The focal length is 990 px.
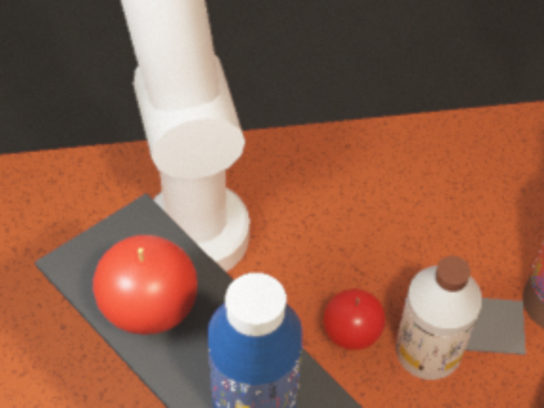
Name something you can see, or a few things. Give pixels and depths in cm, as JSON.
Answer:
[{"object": "bottle", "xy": [438, 319], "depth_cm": 86.5}, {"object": "tile", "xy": [499, 327], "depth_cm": 98.0}]

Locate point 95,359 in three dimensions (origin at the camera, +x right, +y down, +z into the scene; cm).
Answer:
(-16.3, 14.7, 95.8)

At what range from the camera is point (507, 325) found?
0.98 metres

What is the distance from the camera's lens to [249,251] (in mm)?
1033

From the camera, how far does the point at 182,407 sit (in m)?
0.61

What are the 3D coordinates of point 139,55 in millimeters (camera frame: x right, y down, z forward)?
(-101, -114, 807)

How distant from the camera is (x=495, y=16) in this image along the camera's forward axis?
213.6 centimetres

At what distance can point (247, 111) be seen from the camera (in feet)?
6.41

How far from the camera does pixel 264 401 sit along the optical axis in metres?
0.56

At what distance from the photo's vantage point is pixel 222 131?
850 millimetres

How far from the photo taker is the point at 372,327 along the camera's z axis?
36.61 inches
